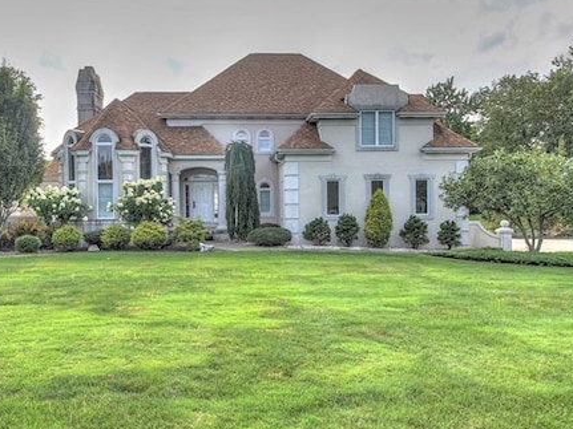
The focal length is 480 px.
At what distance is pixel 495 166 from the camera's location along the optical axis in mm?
16518

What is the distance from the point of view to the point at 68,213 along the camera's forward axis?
18.1 metres

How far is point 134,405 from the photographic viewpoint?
3.89 m

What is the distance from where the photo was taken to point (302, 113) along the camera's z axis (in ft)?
75.6

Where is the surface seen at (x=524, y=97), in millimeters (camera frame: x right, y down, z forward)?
(16784, -8295, 35119)

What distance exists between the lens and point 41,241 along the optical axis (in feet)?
56.3

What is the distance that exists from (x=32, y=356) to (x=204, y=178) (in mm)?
18732

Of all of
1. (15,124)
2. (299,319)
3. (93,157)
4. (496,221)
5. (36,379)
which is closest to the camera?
(36,379)

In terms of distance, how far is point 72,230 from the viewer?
16652mm

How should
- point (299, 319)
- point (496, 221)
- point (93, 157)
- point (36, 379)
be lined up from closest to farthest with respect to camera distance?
point (36, 379) → point (299, 319) → point (93, 157) → point (496, 221)

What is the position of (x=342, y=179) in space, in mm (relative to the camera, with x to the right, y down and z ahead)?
(2315, -1455, 20387)

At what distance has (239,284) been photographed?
9.75 meters

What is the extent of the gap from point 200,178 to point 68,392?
19.7 m

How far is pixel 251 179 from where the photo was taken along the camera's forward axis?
20.4m

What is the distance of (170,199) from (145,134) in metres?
3.66

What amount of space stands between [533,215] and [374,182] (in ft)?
20.5

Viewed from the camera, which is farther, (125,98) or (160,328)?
(125,98)

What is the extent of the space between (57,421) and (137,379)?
0.93 metres

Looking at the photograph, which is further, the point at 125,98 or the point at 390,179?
the point at 125,98

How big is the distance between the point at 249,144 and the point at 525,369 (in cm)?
1883

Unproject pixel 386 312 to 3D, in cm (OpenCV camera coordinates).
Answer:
(149, 148, 737)

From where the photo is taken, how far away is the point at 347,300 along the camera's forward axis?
826 centimetres
